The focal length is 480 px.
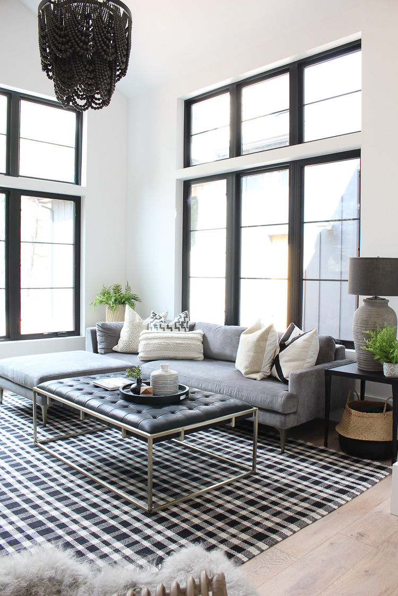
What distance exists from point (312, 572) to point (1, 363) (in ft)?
11.3

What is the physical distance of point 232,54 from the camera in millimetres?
5117

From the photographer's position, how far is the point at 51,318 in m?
6.06

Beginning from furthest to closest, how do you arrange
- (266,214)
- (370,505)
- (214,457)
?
1. (266,214)
2. (214,457)
3. (370,505)

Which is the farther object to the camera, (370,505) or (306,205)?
(306,205)

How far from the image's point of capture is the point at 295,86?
4715 mm

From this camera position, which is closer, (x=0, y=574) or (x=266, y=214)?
(x=0, y=574)

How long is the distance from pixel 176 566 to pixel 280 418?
1879mm

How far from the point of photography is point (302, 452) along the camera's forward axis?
11.2 feet

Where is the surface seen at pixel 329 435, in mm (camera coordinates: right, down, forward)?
(1043, 1104, 3814)

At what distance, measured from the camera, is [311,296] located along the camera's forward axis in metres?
4.64

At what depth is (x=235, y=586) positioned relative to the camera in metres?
1.55

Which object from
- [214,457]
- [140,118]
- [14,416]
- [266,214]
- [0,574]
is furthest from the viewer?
[140,118]

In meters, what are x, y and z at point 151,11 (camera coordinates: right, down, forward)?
(-0.49, -2.94, 4.88)

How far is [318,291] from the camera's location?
181 inches

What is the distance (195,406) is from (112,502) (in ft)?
2.35

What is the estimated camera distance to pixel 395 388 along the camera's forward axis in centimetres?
314

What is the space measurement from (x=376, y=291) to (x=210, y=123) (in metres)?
3.21

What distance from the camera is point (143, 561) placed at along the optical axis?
6.65ft

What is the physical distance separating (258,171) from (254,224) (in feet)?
1.84

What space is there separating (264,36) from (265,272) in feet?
7.73

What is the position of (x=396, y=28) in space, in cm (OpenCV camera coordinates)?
(159, -218, 384)

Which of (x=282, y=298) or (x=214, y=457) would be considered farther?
(x=282, y=298)
